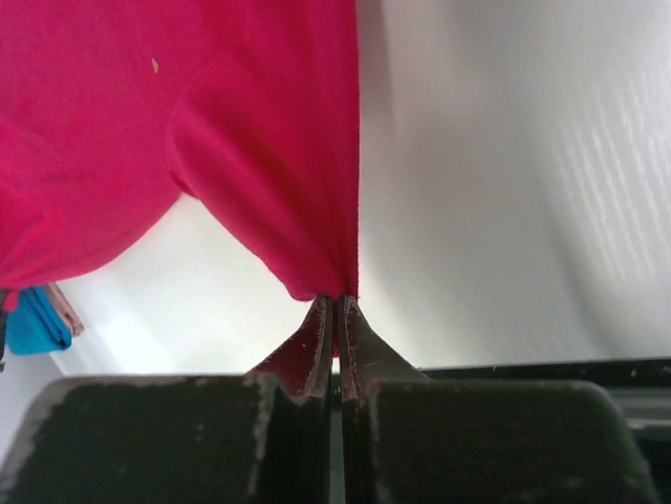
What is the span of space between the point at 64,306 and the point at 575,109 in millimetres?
603

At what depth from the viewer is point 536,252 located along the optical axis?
0.613ft

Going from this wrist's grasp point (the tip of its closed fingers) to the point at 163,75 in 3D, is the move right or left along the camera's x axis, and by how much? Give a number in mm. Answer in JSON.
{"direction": "left", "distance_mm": 95}

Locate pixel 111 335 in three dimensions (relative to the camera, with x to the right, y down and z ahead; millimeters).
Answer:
(-275, 108, 517)

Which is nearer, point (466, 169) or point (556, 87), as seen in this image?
point (556, 87)

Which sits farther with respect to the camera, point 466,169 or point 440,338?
point 440,338

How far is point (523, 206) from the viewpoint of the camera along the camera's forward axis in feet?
0.59

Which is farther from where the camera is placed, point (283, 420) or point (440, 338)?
point (440, 338)

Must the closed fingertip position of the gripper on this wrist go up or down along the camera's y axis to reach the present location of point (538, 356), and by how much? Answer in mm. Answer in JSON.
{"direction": "down", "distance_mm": 38}

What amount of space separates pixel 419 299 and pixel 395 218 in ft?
0.16

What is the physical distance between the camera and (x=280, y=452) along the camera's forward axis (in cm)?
4.3

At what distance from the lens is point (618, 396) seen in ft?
0.61

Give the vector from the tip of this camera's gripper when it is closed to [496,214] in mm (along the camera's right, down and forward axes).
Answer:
(78, -33, 40)

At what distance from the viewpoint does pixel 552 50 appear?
0.15 metres

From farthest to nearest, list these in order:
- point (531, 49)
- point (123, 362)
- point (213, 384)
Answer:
1. point (123, 362)
2. point (531, 49)
3. point (213, 384)

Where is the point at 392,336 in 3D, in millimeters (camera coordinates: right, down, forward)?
(39, 54, 257)

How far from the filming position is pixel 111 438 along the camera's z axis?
32mm

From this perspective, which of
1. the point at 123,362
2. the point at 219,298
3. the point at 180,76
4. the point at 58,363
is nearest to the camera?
the point at 180,76

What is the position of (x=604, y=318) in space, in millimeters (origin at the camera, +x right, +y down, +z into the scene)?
(123, 31, 181)

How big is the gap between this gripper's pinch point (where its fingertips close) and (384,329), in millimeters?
119

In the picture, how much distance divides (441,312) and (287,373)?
0.553 ft

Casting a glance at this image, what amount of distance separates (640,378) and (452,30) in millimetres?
173

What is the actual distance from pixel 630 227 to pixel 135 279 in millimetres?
406

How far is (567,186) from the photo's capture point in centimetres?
16.8

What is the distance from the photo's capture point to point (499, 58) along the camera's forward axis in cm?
16.1

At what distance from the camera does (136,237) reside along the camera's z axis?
14.21 inches

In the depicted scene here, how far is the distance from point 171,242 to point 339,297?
253 millimetres
